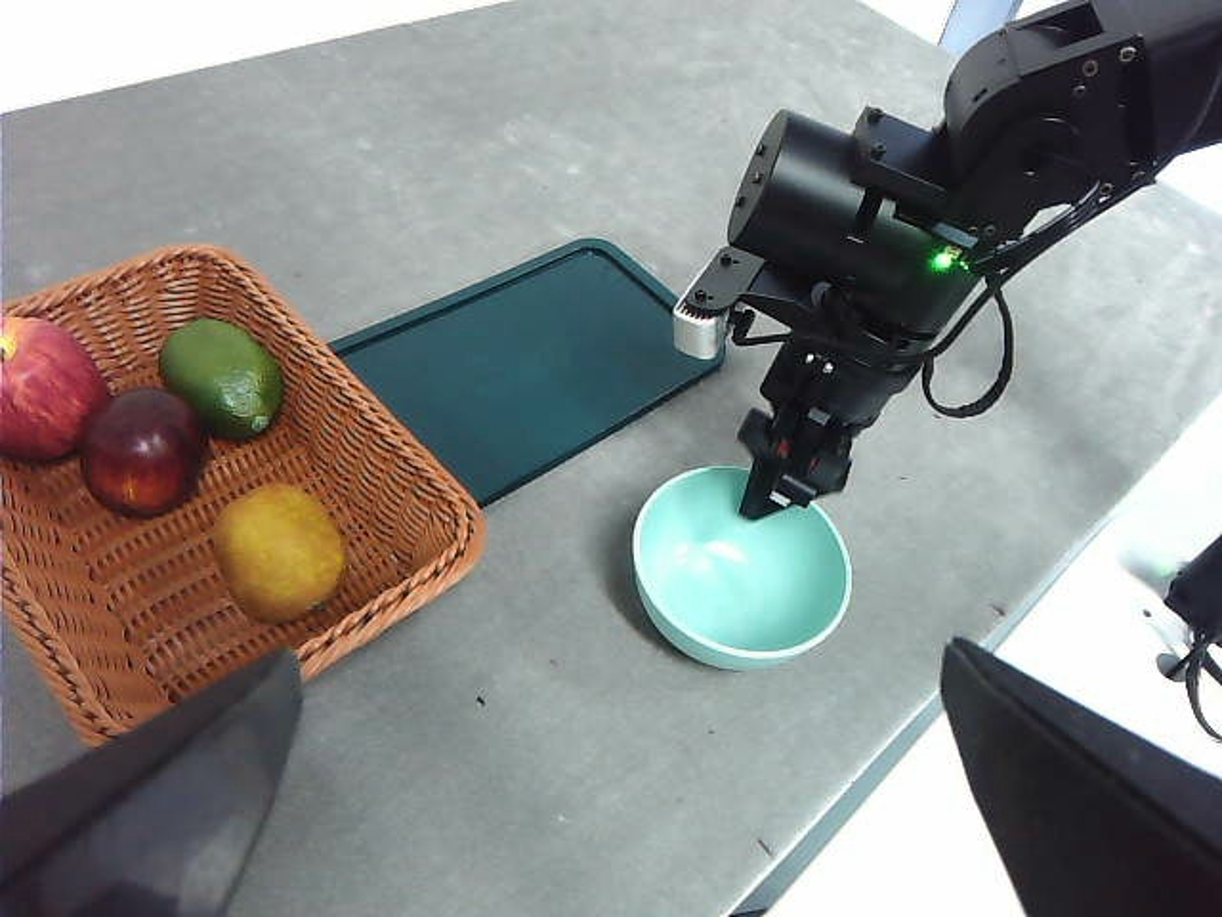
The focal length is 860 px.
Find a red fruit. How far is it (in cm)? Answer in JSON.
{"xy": [52, 386], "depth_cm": 44.6}
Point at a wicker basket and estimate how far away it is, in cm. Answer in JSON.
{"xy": [125, 616], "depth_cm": 43.6}
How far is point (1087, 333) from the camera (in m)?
0.730
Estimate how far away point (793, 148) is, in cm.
36.7
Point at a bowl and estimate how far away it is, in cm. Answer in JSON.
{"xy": [745, 593], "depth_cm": 50.8}
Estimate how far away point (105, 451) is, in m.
0.436
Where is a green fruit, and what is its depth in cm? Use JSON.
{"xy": [214, 363], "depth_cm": 48.0}
